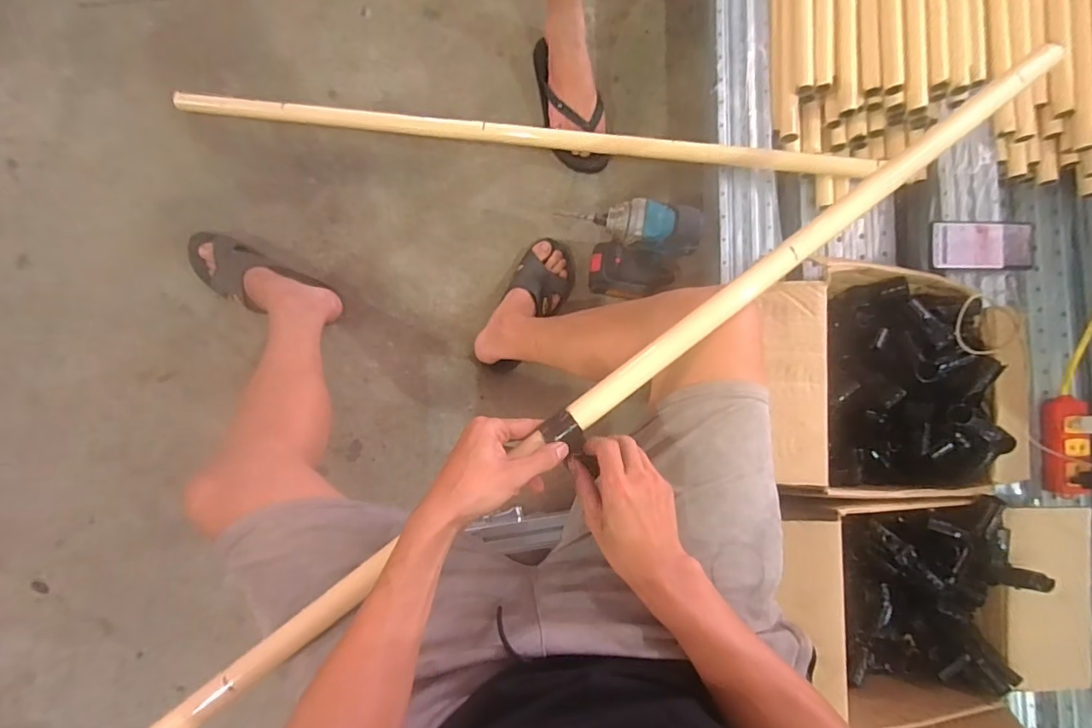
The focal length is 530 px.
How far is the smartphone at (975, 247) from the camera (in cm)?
80.7
